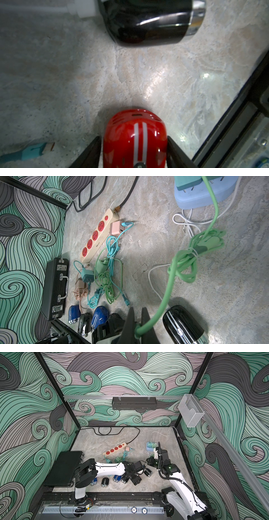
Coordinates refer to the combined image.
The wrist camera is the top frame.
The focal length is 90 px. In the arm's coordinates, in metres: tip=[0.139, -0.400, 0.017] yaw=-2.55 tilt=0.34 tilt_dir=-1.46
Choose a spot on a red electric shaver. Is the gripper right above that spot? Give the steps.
Red electric shaver: at (135, 131)
Spot straight below the gripper: (132, 138)
Offset right in the picture ≈ -0.001 m
Offset up in the picture ≈ 0.025 m
Picture right, in the arm's axes = (cos(yaw), sin(yaw)) = (cos(-2.55), sin(-2.55)) = (-0.830, -0.558)
Picture up, in the arm's axes = (-sin(yaw), cos(yaw)) = (0.558, -0.830)
Move = offset right × picture right + offset up × picture up = -0.001 × (-0.830, -0.558) + 0.025 × (0.558, -0.830) = (0.015, -0.020) m
Goal = tip + move = (0.139, -0.400) + (0.015, -0.020) = (0.154, -0.420) m
Distance to move = √(0.015² + (-0.020)²) = 0.025 m
Lined up (within 0.02 m)? 0.025 ≥ 0.02, so no
